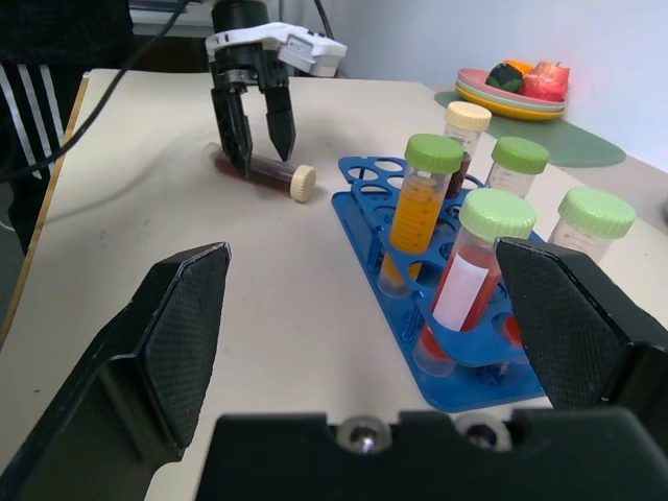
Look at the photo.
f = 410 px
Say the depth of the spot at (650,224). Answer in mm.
441 mm
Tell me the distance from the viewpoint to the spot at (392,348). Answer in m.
0.264 m
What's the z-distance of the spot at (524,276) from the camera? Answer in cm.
8.9 cm
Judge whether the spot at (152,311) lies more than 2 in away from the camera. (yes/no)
yes
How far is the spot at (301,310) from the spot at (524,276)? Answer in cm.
20.4 cm
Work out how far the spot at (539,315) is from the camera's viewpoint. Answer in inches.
3.2 in
